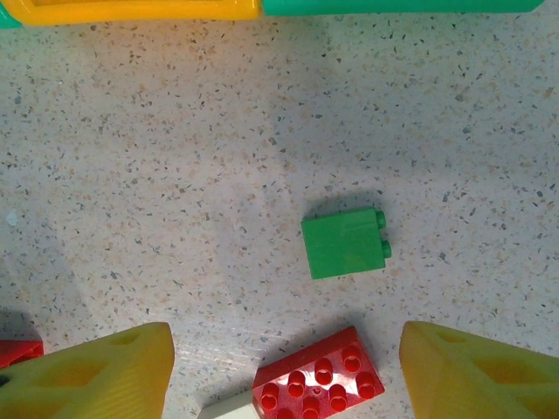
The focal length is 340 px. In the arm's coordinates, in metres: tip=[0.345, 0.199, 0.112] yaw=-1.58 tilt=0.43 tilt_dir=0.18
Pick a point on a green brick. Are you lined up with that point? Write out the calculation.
Green brick: pixel (346, 243)
Where the gripper would land: (300, 267)
Offset right in the picture: about 0.024 m
Offset up in the picture: about 0.015 m
Picture right, in the arm's axes = (cos(yaw), sin(yaw)) = (cos(-1.58), sin(-1.58)) = (-0.009, -1.000)
Picture up, in the arm's axes = (-sin(yaw), cos(yaw)) = (1.000, -0.009)
Move = offset right * picture right + offset up * picture up = 0.024 * (-0.009, -1.000) + 0.015 * (1.000, -0.009) = (0.015, -0.024) m
New position = tip + move = (0.345, 0.199) + (0.015, -0.024) = (0.360, 0.175) m
Distance to move = sqrt(0.015^2 + (-0.024)^2) = 0.028 m
Lined up (within 0.02 m)? 0.028 >= 0.02, so no
